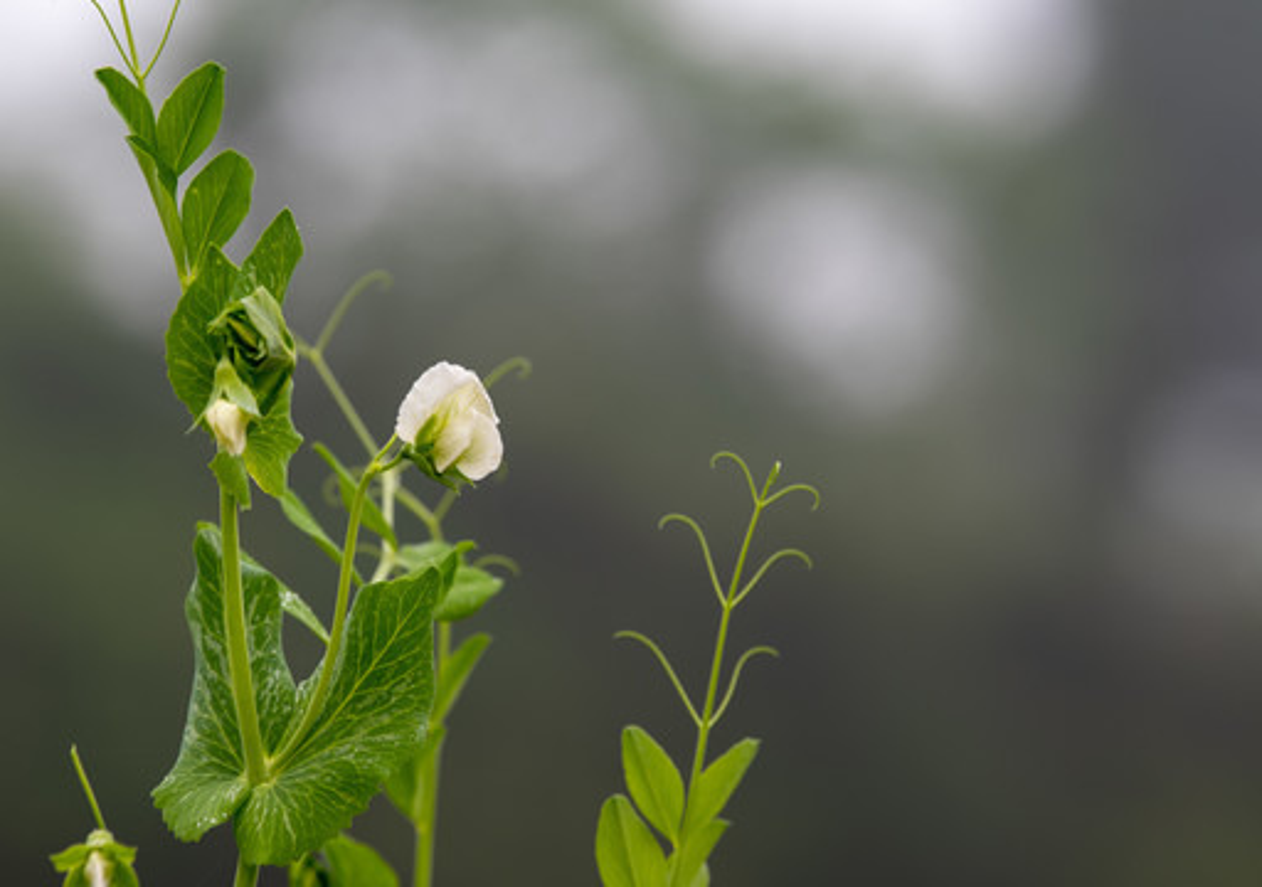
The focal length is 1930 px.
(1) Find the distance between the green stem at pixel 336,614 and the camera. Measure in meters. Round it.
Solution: That's 0.34 m.
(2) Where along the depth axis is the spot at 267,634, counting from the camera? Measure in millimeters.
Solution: Its depth is about 357 mm.
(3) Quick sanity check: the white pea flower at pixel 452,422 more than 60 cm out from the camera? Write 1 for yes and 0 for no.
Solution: 0
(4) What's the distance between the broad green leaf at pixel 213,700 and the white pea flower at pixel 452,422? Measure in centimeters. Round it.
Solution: Close to 7 cm.
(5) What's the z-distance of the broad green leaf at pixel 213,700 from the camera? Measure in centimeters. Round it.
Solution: 35 cm, roughly.
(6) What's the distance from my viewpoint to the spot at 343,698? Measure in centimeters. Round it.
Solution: Somewhere near 34 cm.
